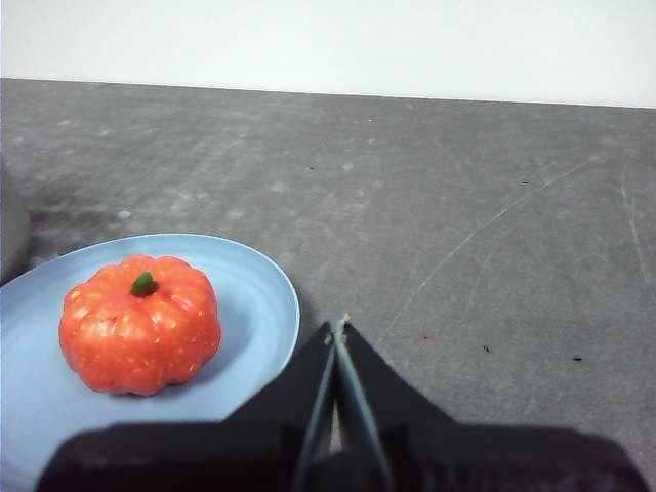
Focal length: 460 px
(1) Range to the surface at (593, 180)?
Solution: 477 mm
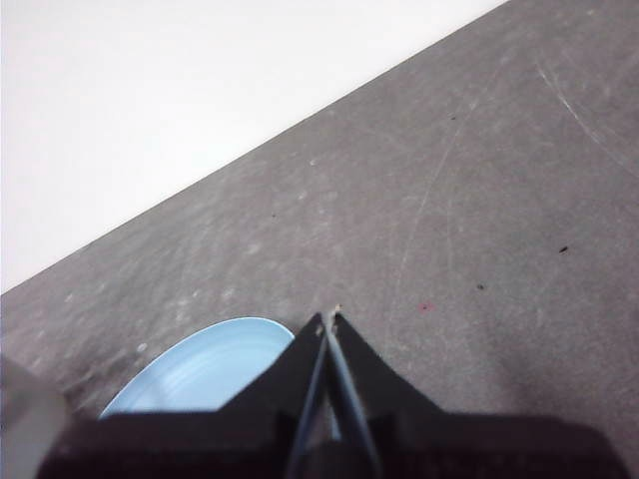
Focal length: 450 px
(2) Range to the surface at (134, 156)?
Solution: 778 mm
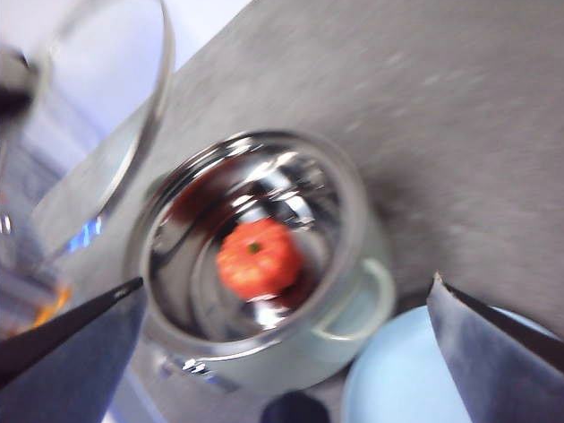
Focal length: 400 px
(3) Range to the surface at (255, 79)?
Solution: 715 mm
